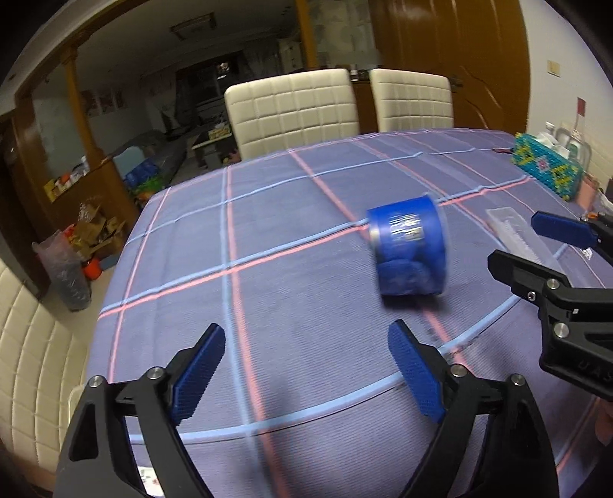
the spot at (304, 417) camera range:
13.1 centimeters
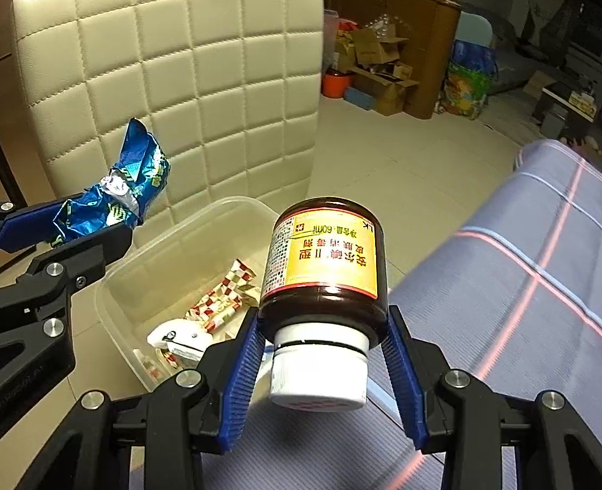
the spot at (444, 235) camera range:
133.9 centimeters
